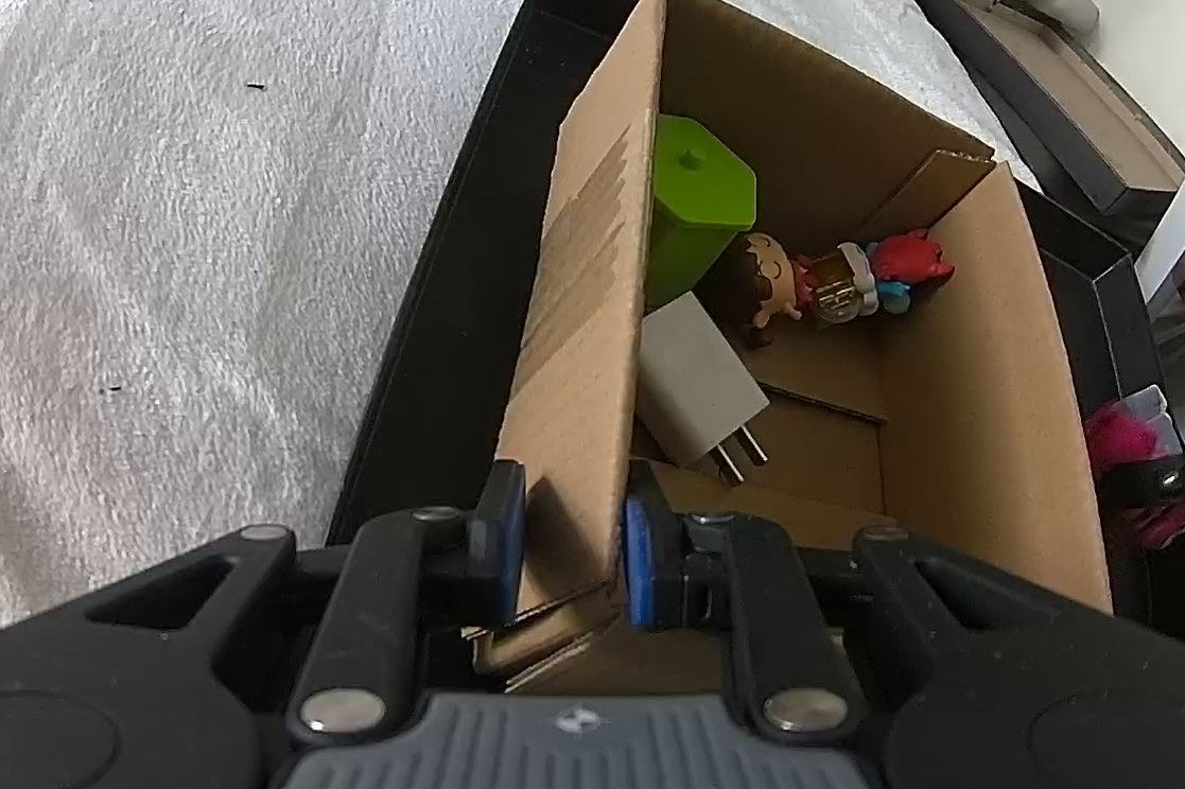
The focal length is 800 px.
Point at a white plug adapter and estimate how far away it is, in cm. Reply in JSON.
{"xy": [699, 383], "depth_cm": 23.2}
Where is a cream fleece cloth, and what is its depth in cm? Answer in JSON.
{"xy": [109, 59], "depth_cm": 24.9}
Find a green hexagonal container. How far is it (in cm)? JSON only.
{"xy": [699, 207], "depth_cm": 23.3}
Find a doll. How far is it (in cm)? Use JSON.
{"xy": [808, 278], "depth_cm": 27.8}
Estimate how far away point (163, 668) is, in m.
0.061
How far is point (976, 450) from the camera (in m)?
0.230
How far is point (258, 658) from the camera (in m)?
0.074
